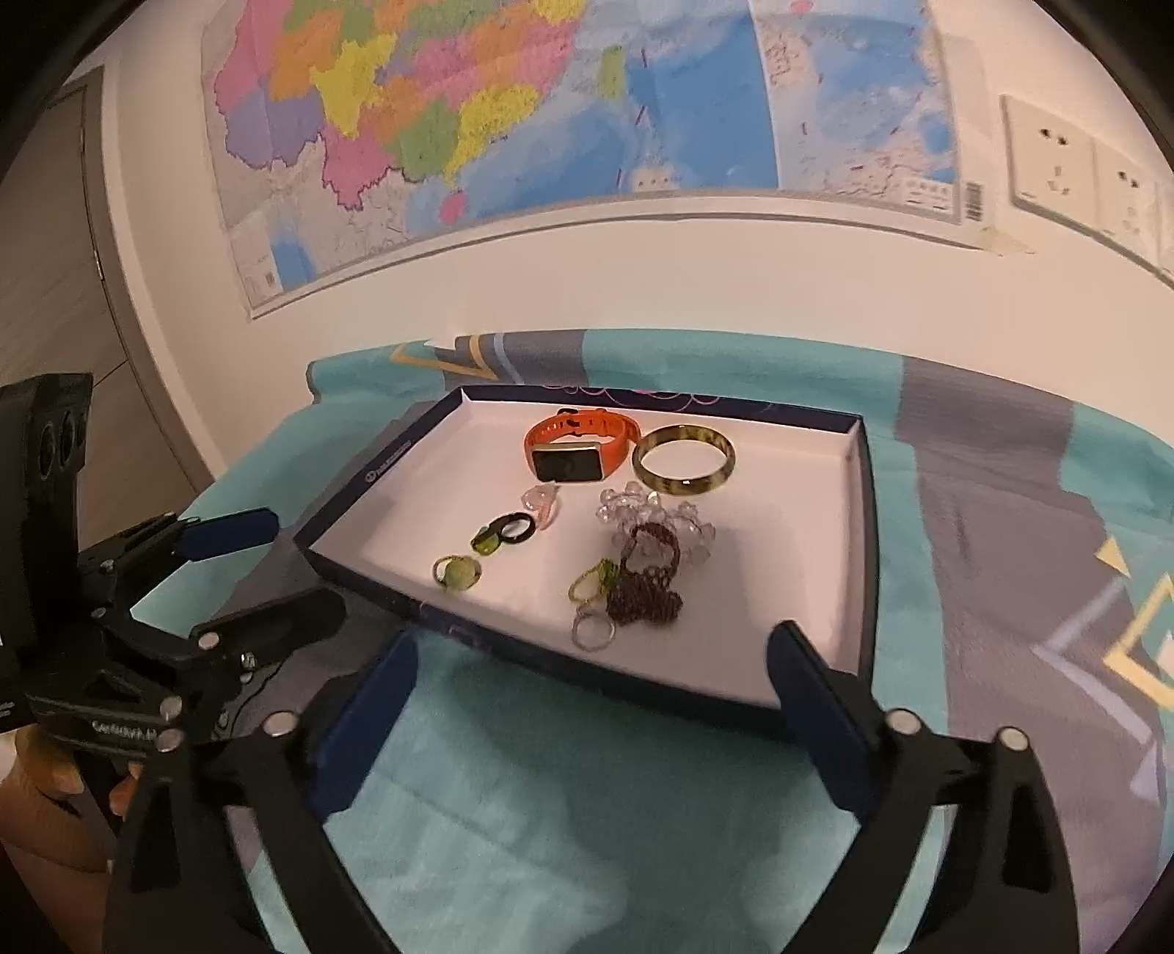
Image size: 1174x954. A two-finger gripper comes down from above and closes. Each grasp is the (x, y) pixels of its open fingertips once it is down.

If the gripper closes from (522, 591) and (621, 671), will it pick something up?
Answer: No

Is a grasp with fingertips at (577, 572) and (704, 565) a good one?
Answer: Yes

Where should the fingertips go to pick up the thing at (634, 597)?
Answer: [[577, 578], [702, 561]]

